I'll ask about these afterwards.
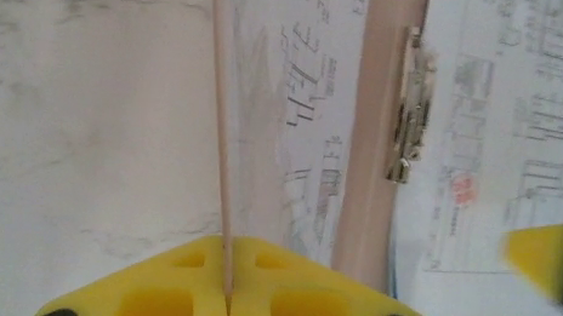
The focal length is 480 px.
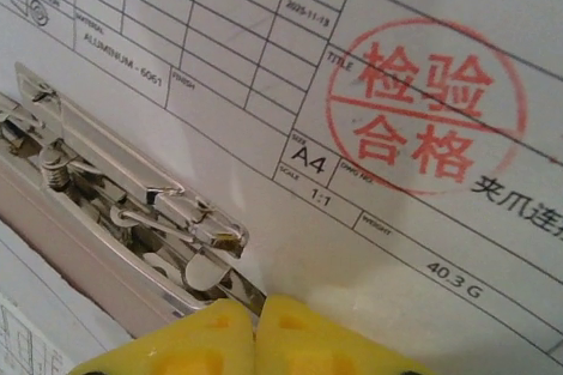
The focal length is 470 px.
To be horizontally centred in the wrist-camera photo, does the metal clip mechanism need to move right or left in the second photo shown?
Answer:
right
